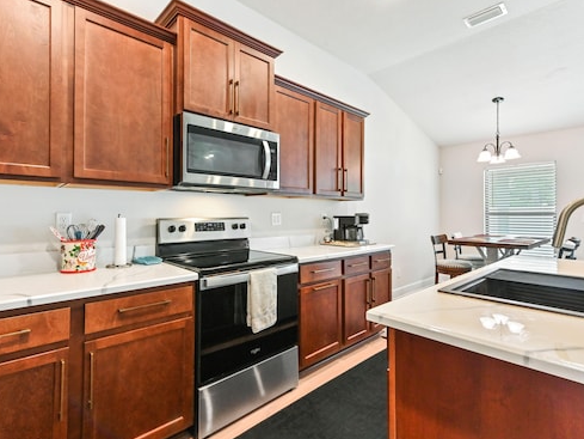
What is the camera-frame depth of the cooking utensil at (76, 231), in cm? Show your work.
Edges: (65, 231), (90, 231)
Real size across the view ≈ 13.1 cm
Apparent size = 90 - 65 = 25 px
Focal length ≈ 330 px
Depth = focal length * real size / apparent size = 330 * 13.1 / 25 = 172.9 cm
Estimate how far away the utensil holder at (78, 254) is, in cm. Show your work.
Edges: (59, 256), (96, 256)
Real size across the view ≈ 19.1 cm
Apparent size = 96 - 59 = 37 px
Depth = focal length * real size / apparent size = 330 * 19.1 / 37 = 170.4 cm
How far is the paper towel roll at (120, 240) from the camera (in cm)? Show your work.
Edges: (120, 214), (120, 266)
Real size across the view ≈ 29.8 cm
Apparent size = 266 - 214 = 52 px
Depth = focal length * real size / apparent size = 330 * 29.8 / 52 = 189.1 cm
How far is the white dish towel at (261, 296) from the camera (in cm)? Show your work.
Edges: (262, 268), (261, 331)
Real size across the view ≈ 37.7 cm
Apparent size = sqrt((262 - 261)^2 + (331 - 268)^2) = 63 px
Depth = focal length * real size / apparent size = 330 * 37.7 / 63 = 197.5 cm
